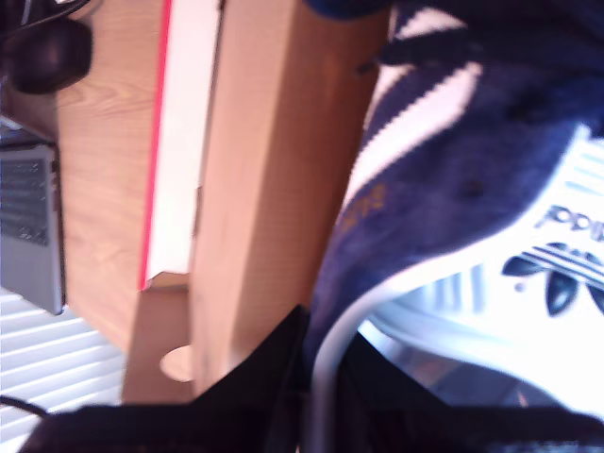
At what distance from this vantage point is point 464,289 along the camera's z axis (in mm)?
107

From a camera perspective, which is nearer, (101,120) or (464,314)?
(464,314)

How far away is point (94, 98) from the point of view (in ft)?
1.644

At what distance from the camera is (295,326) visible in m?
0.114

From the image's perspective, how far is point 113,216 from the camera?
0.488m

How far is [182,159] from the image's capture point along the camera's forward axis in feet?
1.111

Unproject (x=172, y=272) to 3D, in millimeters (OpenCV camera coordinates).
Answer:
(-116, 39, 370)

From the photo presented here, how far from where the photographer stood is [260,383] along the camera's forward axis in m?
0.085

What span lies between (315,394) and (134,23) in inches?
18.02

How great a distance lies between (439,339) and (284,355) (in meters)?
0.040

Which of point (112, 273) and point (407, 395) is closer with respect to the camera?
point (407, 395)

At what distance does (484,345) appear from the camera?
0.353 ft

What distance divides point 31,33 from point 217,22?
29.5 cm

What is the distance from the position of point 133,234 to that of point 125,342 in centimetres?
12.6

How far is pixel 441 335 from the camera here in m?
0.109

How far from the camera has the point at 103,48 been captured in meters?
0.482

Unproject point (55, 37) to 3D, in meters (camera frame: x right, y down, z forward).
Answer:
(-0.276, -0.207, 0.471)

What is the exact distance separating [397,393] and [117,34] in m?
0.498

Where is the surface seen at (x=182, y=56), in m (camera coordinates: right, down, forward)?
(-0.092, -0.126, 0.317)

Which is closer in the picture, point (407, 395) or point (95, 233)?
point (407, 395)

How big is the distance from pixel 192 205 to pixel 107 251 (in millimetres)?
210
